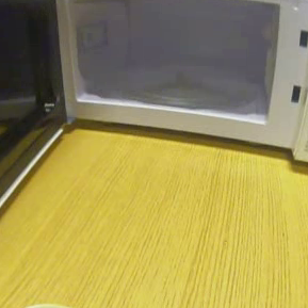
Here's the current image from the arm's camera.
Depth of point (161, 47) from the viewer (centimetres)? 42.2cm
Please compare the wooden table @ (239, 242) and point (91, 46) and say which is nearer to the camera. The wooden table @ (239, 242)
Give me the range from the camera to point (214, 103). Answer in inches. 17.8in
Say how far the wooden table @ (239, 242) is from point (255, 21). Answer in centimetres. 28.0cm
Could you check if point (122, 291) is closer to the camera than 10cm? No
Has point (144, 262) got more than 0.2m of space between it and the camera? Yes
